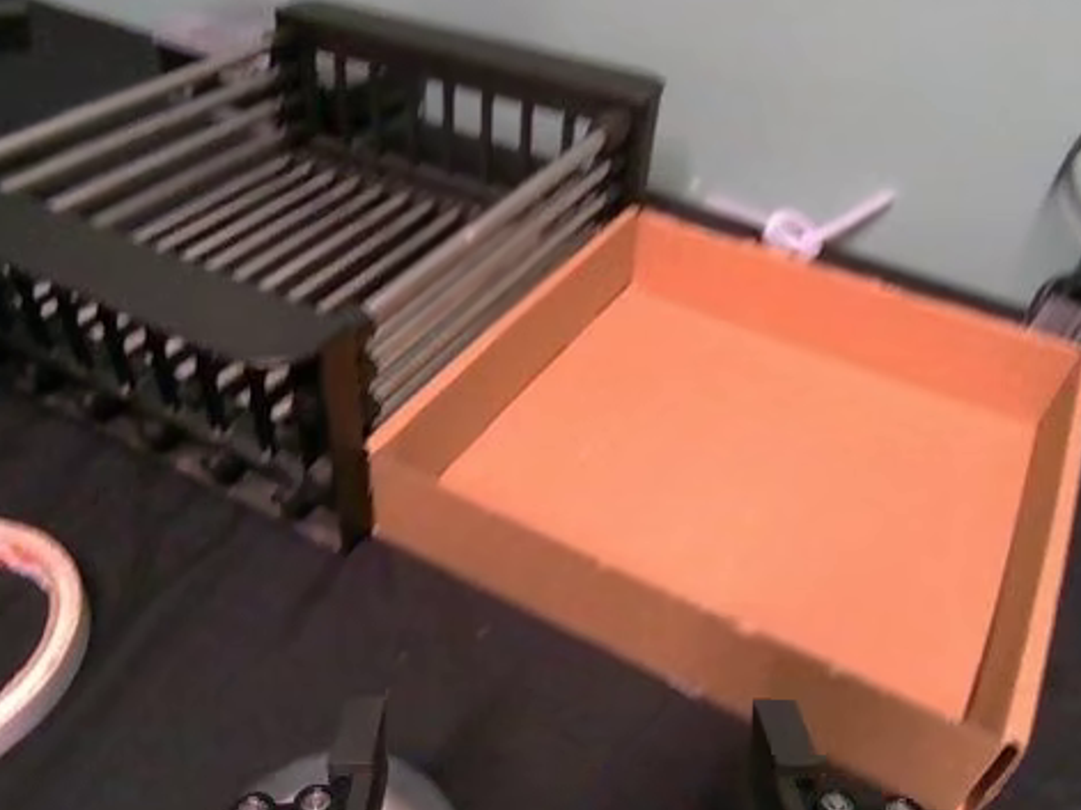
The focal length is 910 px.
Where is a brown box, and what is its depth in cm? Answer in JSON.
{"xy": [779, 478], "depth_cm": 34.0}
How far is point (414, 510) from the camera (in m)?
0.290
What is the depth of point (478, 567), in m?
0.289
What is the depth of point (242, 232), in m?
0.444
